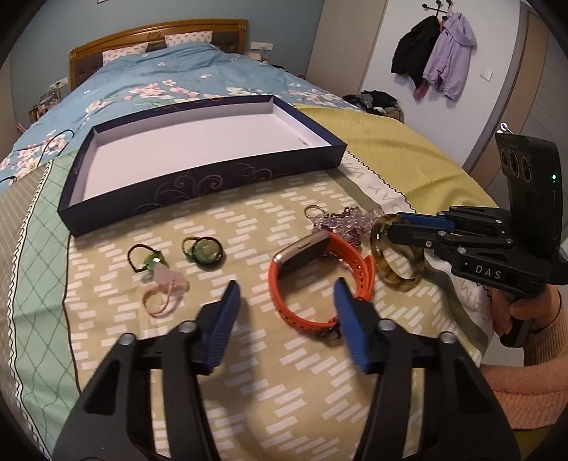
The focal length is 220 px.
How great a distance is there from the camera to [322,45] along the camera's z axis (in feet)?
5.91

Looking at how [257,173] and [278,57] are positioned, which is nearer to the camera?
[257,173]

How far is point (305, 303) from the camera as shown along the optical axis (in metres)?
0.13

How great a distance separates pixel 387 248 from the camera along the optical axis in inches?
6.99

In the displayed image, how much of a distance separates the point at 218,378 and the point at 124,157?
249 mm

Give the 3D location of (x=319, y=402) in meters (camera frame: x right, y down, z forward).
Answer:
(0.018, 0.095, 0.091)

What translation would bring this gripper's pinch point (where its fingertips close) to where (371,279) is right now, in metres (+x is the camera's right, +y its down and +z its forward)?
(0.056, -0.002, 0.002)

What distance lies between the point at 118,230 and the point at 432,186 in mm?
387

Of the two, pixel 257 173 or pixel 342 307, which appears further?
pixel 257 173

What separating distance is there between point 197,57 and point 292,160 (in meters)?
1.71

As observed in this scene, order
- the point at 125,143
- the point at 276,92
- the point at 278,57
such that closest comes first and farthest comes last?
the point at 125,143 < the point at 276,92 < the point at 278,57

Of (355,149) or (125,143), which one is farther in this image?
(355,149)

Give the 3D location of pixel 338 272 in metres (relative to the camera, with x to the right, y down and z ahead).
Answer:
(0.037, 0.032, 0.152)

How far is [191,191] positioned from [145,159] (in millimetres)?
94

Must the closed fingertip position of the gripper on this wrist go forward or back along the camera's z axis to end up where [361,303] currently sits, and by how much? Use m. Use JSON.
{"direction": "back", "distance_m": 0.037}

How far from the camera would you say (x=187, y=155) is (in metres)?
0.21

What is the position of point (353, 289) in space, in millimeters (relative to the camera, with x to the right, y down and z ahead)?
(47, 43, 145)

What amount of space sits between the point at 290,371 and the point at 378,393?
0.07m

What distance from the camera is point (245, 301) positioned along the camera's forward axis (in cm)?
12.6

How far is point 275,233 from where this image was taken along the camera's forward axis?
0.546 ft

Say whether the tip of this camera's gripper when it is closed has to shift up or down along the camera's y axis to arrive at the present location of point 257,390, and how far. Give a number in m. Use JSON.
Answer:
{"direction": "down", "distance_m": 0.051}

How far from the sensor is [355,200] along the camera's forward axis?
0.21m

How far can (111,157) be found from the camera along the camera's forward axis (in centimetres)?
19.2

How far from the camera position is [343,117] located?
1.267 ft

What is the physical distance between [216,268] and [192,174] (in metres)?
0.08

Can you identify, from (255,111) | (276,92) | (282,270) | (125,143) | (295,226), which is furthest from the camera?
(276,92)

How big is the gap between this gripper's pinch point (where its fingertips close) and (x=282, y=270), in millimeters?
10
